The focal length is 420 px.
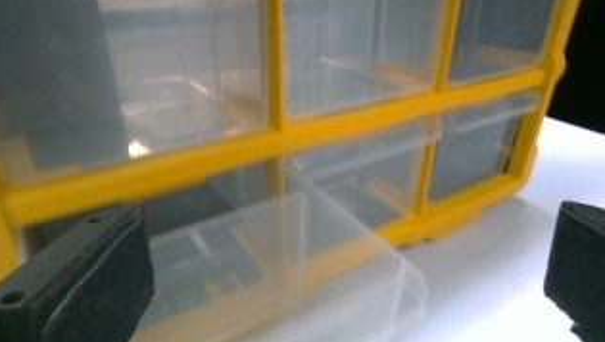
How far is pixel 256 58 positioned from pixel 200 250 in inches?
3.61

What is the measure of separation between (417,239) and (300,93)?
160mm

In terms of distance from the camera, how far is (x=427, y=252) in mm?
315

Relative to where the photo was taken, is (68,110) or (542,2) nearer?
(68,110)

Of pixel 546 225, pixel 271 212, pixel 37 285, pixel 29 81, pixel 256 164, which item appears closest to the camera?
pixel 37 285

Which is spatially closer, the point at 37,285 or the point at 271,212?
the point at 37,285

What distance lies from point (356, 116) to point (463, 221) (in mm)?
166

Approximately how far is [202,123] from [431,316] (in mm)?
183

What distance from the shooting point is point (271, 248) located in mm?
206

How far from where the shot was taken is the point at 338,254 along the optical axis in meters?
0.187

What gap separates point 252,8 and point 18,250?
135 millimetres

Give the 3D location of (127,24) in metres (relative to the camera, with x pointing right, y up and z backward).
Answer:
(-0.067, 0.056, -0.163)

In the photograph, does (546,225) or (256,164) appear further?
(546,225)

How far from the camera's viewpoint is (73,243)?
73mm

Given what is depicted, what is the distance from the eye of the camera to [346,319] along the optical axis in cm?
13.7

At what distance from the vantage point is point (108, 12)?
158 millimetres

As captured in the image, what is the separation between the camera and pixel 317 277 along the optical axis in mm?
212

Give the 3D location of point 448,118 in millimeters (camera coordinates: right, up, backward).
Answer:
(99, 35, -283)

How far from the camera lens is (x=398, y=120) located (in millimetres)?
256

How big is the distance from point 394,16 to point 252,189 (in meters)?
0.123

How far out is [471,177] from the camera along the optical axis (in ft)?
1.147

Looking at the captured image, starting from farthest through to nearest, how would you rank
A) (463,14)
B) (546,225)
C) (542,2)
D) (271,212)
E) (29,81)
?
(546,225), (542,2), (463,14), (271,212), (29,81)

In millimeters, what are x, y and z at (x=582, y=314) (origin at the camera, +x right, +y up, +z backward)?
(55, -28, -80)
